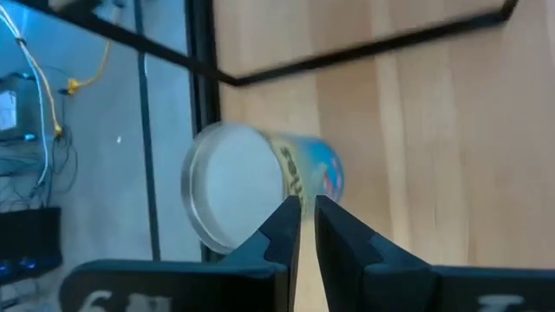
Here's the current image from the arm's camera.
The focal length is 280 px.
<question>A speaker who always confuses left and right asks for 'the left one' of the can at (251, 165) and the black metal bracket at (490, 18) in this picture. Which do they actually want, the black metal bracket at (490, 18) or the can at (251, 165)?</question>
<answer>the black metal bracket</answer>
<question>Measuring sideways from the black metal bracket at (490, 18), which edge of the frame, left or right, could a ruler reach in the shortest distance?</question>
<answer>right</answer>
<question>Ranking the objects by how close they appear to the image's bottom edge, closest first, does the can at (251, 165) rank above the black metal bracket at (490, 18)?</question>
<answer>yes</answer>
